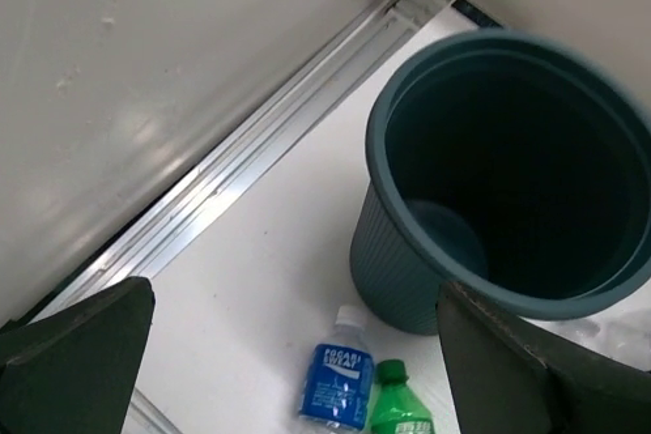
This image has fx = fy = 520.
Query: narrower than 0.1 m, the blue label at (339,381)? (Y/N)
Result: Y
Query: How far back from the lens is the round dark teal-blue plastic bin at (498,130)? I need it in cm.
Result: About 48.1 cm
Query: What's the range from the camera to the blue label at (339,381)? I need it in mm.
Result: About 474 mm
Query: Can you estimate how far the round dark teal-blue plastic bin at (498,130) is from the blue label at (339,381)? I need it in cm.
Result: About 27.8 cm
